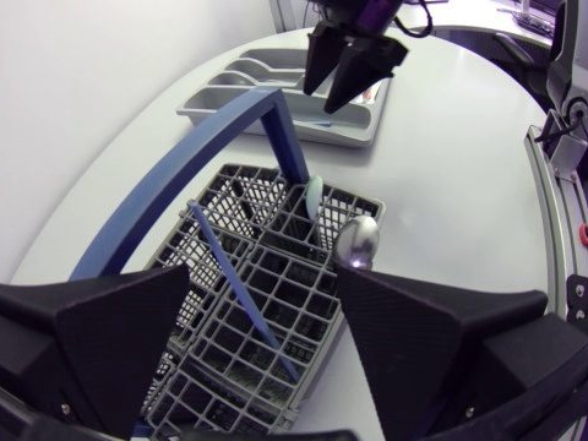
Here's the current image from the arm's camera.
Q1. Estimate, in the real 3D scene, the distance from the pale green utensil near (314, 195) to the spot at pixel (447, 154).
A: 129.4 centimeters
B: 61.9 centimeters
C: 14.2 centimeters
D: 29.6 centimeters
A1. D

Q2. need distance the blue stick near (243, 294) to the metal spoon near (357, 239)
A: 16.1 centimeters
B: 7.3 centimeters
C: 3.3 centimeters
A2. B

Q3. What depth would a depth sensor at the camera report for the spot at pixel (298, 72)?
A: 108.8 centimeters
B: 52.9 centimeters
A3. B

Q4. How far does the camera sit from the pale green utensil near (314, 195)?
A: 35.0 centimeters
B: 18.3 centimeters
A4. B

